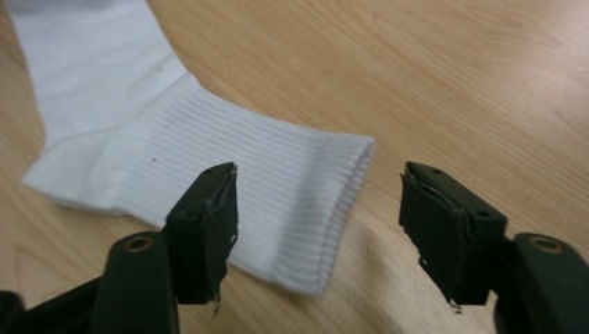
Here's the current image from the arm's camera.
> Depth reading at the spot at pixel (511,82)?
About 172mm.
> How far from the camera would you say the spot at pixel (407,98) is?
About 170mm.
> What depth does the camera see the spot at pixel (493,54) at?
About 182mm.
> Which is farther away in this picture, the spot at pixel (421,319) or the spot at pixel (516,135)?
The spot at pixel (516,135).
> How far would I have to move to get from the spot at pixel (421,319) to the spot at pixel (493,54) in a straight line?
About 159mm.
